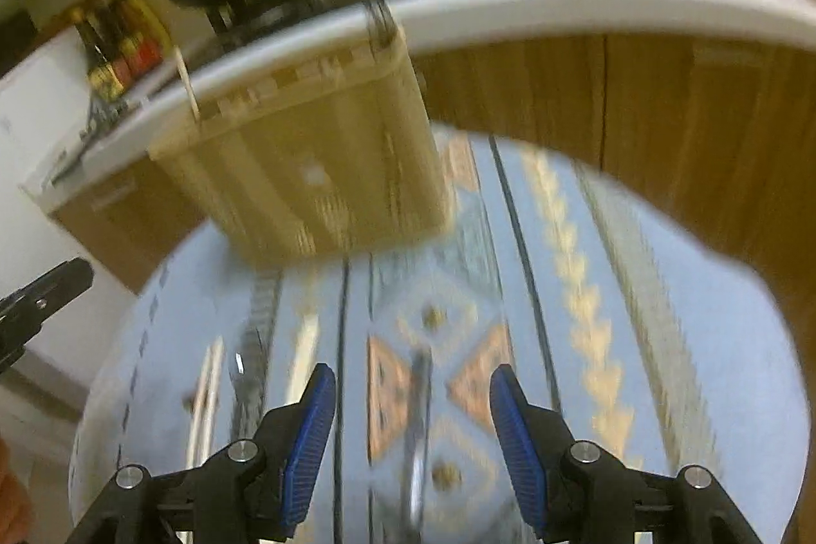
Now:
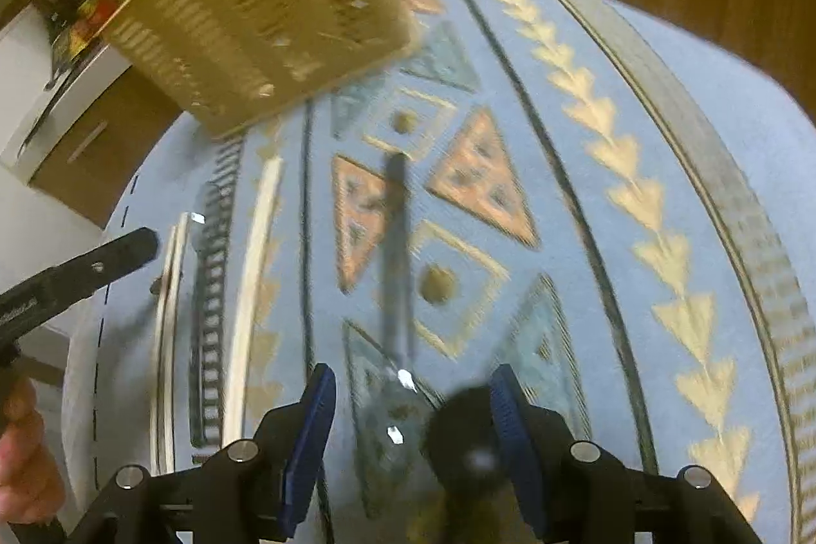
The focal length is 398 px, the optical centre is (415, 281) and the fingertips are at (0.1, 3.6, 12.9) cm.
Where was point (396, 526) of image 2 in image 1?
out of view
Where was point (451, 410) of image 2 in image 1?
out of view
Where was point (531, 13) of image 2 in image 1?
[557, 211]
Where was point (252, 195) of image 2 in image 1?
[290, 349]
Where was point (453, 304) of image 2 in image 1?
[454, 496]
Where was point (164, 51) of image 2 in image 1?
[211, 184]
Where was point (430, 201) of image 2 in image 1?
[447, 405]
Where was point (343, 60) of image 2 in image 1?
[381, 230]
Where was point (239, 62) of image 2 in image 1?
[282, 212]
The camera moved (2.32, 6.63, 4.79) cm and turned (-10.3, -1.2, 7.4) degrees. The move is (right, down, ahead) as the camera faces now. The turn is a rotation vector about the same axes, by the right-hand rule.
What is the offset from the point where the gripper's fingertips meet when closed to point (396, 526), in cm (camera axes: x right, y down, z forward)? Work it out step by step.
In image 1: out of view, so can't triangulate
Depth ~ 13.7 cm
Right of the camera ~ -0.8 cm
Down from the camera ~ 9.8 cm
From the fingertips = (right, down, depth) - fingertips = (-0.8, 9.8, 13.7) - (0.1, 3.6, 12.9) = (-0.9, 6.2, 0.8) cm
Between the fingers? no
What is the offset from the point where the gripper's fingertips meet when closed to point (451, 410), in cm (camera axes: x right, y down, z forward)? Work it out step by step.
In image 1: out of view, so can't triangulate
Depth ~ 14.8 cm
Right of the camera ~ 1.4 cm
Down from the camera ~ 5.0 cm
From the fingertips = (right, down, depth) - fingertips = (1.4, 5.0, 14.8) - (0.1, 3.6, 12.9) = (1.3, 1.4, 1.9) cm
Between the fingers? maybe
